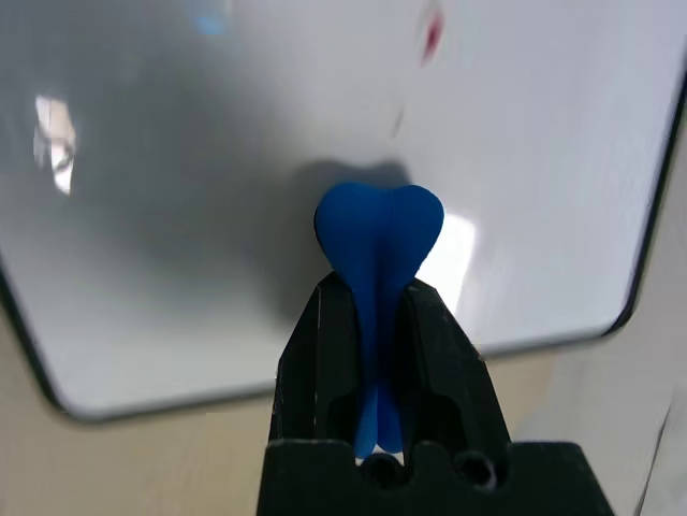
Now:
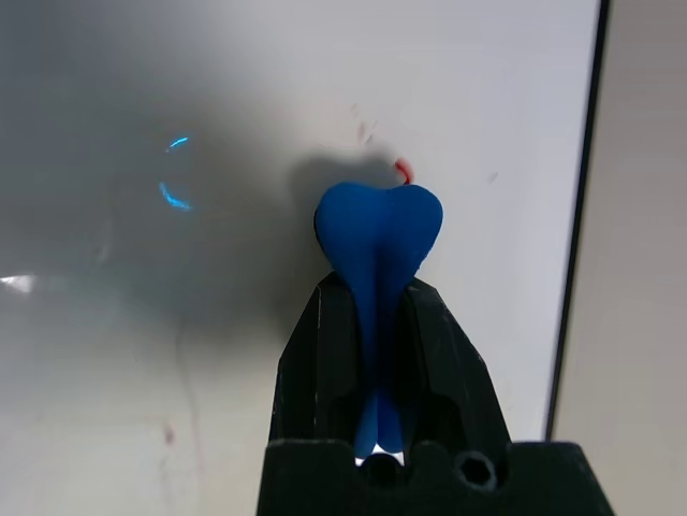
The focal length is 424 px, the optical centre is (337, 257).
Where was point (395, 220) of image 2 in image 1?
moved
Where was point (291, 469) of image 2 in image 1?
on the gripper
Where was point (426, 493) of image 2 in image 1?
on the gripper
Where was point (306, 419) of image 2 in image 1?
on the gripper
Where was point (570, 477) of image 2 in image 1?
on the gripper
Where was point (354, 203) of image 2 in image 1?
moved
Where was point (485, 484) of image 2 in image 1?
on the gripper
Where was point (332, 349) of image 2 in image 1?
on the gripper
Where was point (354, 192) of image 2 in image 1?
moved
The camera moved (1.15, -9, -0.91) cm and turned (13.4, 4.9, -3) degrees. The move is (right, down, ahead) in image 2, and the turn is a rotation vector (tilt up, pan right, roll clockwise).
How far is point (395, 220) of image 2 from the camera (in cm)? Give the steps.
Same point in image 1: it moved, so can't triangulate
Depth by eye ≈ 11.6 cm
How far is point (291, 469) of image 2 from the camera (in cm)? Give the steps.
Same point in image 1: it moves with the camera, so can't triangulate
Depth by eye ≈ 6.1 cm
